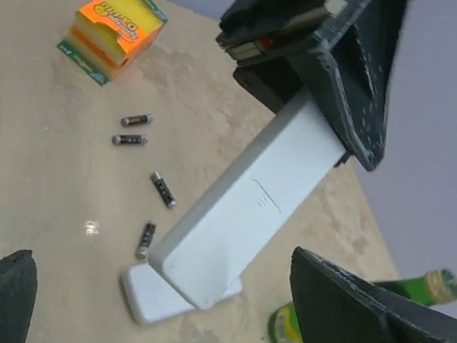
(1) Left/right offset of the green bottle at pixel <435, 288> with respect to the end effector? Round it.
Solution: Right by 22 centimetres.
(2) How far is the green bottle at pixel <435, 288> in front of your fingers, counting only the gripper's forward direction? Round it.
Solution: 9 centimetres.
